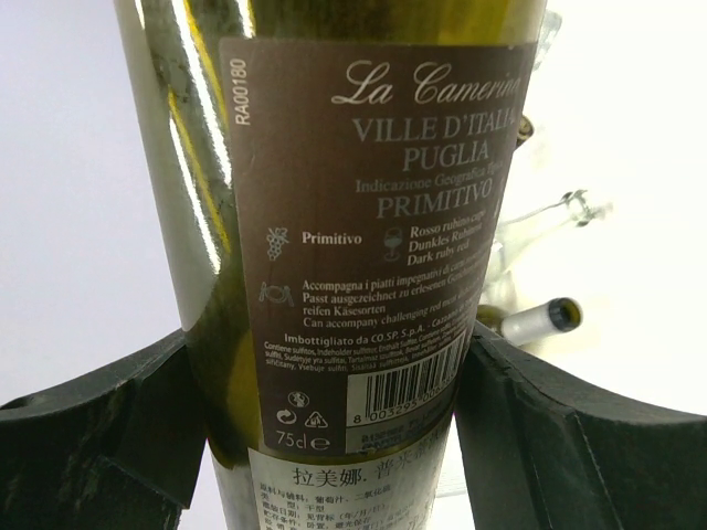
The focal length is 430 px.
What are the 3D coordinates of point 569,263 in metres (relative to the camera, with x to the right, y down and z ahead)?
(0.203, -0.007, 0.410)

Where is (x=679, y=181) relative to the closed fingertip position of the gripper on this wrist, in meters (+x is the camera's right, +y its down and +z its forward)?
(0.248, -0.085, 0.171)

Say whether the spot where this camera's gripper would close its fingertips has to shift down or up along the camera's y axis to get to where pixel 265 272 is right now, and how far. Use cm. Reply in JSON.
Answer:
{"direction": "up", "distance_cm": 1.8}

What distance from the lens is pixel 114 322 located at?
54.5cm

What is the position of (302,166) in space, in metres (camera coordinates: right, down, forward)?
(-0.008, -0.015, 0.063)

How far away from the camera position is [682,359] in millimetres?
310

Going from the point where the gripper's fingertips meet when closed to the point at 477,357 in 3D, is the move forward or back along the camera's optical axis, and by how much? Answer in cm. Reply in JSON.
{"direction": "back", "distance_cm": 4.3}

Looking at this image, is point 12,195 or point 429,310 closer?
point 429,310

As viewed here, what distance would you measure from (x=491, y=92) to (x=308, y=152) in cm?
2.9

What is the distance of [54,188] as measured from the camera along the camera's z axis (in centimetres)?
47.3

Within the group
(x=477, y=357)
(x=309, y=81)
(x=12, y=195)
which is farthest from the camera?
(x=12, y=195)

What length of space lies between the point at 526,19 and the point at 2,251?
559 mm

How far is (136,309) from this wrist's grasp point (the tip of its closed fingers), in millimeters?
492

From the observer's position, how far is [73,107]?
47.5 cm

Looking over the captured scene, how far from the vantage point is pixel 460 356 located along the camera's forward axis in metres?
0.10

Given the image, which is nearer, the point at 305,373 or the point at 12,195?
the point at 305,373

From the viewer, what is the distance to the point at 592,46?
1.315 feet

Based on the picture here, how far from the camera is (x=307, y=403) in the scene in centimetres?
7.6

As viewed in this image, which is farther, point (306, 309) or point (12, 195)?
point (12, 195)

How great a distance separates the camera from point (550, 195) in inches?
17.23

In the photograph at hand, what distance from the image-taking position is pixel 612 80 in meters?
0.38

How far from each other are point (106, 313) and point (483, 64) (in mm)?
583

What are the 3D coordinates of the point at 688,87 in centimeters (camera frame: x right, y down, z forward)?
(24.7, -13.6, 31.9)

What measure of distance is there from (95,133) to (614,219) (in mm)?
544

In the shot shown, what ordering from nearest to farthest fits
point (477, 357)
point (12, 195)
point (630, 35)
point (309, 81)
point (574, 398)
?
1. point (309, 81)
2. point (574, 398)
3. point (477, 357)
4. point (630, 35)
5. point (12, 195)

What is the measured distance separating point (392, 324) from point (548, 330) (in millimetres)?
330

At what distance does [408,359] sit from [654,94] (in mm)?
381
